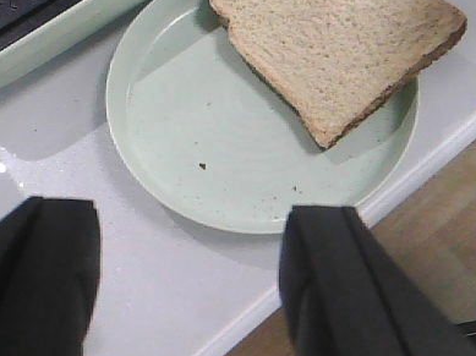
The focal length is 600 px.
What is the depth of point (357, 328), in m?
0.081
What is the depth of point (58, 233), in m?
0.104
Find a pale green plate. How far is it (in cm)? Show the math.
Position in the image: (202, 132)
Edges: (117, 46), (373, 190)
Span in the image = √((373 − 117)² + (190 − 46)²) = 294 px
True span ≈ 17.8 cm
Depth = focal length × true span / span in the image = 600 × 17.8 / 294 = 36.3 cm
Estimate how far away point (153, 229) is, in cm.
34.9
